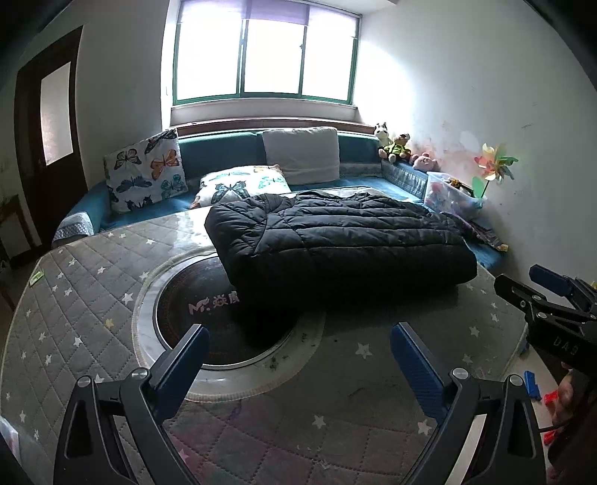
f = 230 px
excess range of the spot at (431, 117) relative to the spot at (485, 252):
0.3 m
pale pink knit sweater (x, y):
no pale pink knit sweater in view
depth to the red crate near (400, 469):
red crate not visible
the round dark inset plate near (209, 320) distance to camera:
0.3 m
